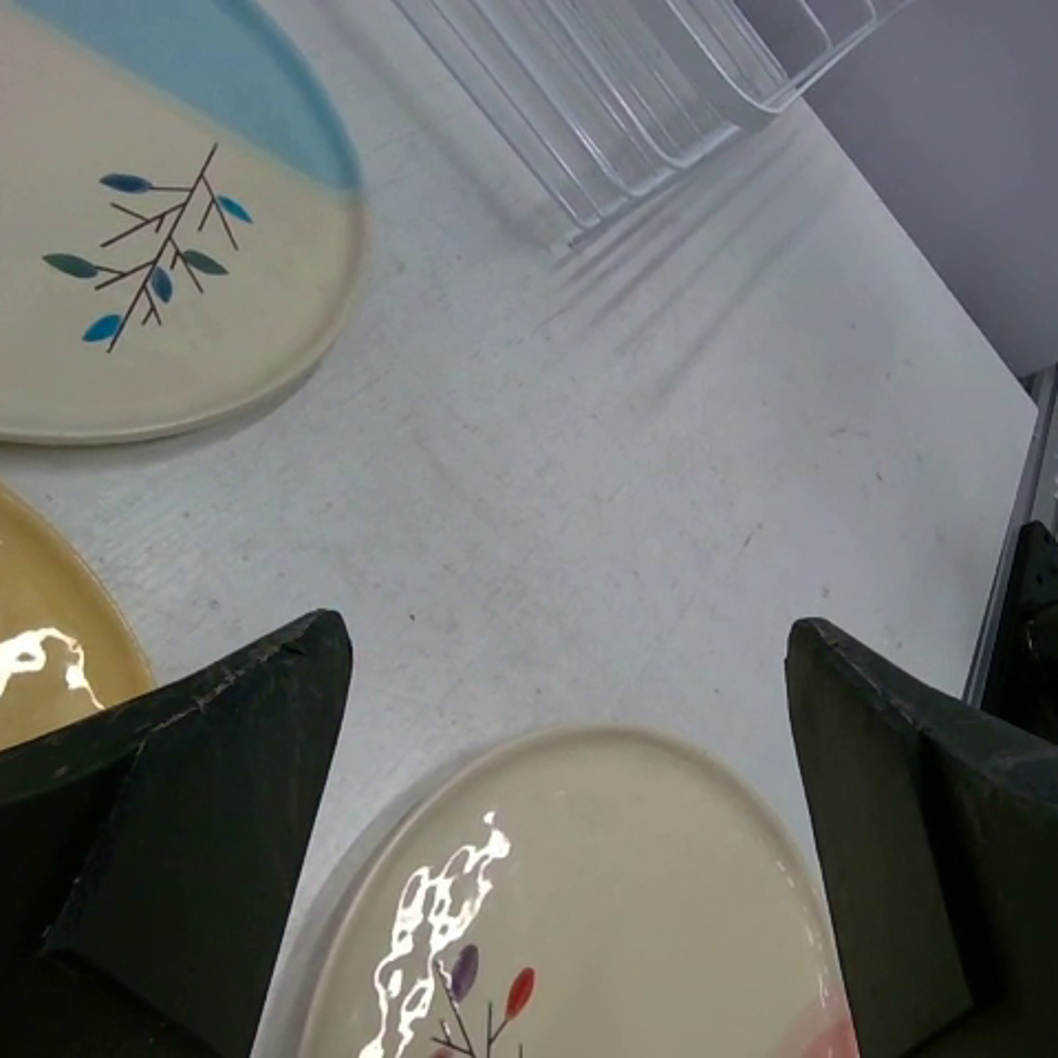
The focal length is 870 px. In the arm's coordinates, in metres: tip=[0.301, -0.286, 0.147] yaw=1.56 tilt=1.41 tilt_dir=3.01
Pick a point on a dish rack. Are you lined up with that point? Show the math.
Dish rack: pixel (569, 89)
Spot straight below the gripper: (298, 770)
Error right in the image: about 0.074 m
Error up in the image: about 0.349 m
Image right, in the arm's axes = (cos(yaw), sin(yaw)) = (cos(1.56), sin(1.56)) = (0.011, 1.000)
Image up, in the arm's axes = (-sin(yaw), cos(yaw)) = (-1.000, 0.011)
Move = error right * image right + error up * image up = 0.074 * (0.011, 1.000) + 0.349 * (-1.000, 0.011) = (-0.348, 0.078) m
Target = tip + move = (0.301, -0.286) + (-0.348, 0.078) = (-0.047, -0.208) m
Length of the move = sqrt((-0.348)^2 + 0.078^2) = 0.357 m
Lined up (within 0.02 m)? 0.357 >= 0.02, so no
